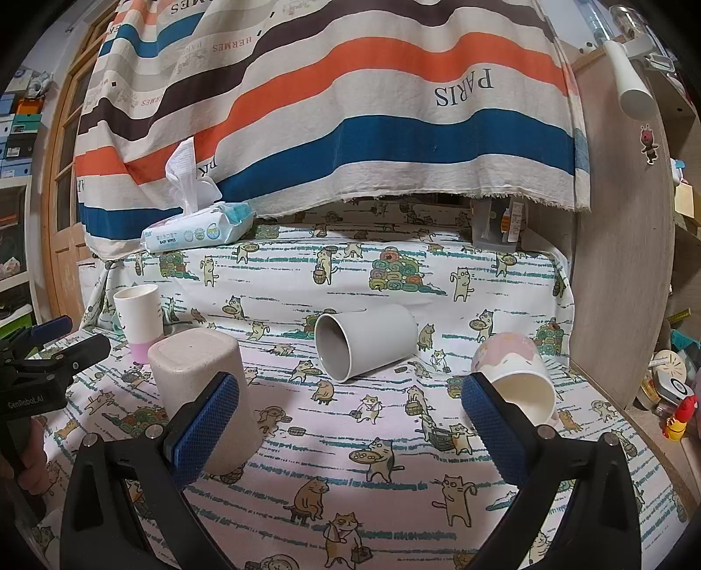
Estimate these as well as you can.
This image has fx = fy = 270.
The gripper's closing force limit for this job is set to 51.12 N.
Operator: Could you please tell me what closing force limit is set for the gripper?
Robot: The gripper's closing force limit is set to 51.12 N.
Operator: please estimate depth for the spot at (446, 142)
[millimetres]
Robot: 334 mm
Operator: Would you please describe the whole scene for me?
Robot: Several cups and a pale rounded container sit on a cloth-covered surface, with some of the cups lying on their sides. A striped curtain hangs behind them, with a pack of wipes on a ledge in front of it. Gripper jaws with blue pads reach in from the bottom, and cluttered shelves stand at both sides.
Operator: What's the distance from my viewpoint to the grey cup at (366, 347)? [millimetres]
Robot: 290 mm
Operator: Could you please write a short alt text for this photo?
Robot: A black gripper with blue pads faces several cups on a cloth printed with cartoon cats.
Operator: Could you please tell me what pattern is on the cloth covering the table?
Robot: Cartoon cats and broken teal lines
